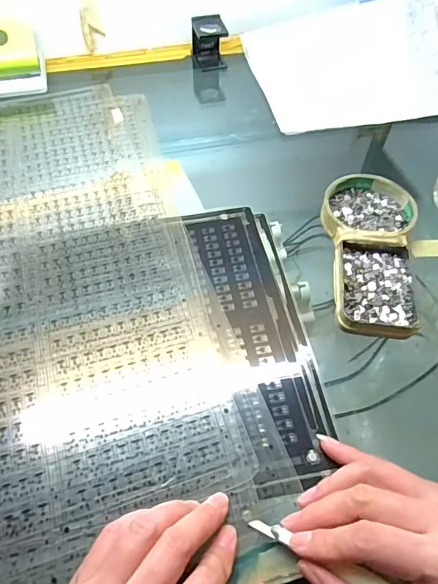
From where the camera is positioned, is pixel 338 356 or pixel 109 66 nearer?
pixel 338 356

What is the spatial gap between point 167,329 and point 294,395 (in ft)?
0.356

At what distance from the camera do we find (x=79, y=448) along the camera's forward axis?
0.945ft

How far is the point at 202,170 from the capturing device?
71.3 centimetres

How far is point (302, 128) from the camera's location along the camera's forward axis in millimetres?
515

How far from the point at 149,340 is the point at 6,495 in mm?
135

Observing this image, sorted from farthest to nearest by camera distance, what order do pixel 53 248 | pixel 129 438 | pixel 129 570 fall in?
pixel 53 248 > pixel 129 438 > pixel 129 570

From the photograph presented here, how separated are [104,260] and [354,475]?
26.1cm

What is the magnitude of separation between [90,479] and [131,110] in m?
0.424

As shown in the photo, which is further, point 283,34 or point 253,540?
point 283,34

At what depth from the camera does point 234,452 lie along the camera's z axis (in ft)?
0.945

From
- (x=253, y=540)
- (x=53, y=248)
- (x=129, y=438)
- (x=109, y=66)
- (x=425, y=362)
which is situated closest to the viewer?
(x=253, y=540)

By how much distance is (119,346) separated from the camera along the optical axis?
33.4cm

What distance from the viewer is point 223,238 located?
40.4cm

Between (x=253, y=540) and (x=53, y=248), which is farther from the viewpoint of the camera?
(x=53, y=248)

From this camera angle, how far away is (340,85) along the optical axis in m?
0.610

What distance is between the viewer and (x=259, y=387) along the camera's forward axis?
31.4 centimetres

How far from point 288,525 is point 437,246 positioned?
0.909 feet

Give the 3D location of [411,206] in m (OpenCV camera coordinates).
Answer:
(0.181, -0.081, 0.412)

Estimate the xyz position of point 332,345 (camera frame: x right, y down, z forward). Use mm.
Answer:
(140, 66, 539)

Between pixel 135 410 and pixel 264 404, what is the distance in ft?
0.295

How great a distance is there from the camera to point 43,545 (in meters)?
0.256

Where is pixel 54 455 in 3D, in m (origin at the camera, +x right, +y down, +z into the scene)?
(-0.107, 0.107, 0.285)
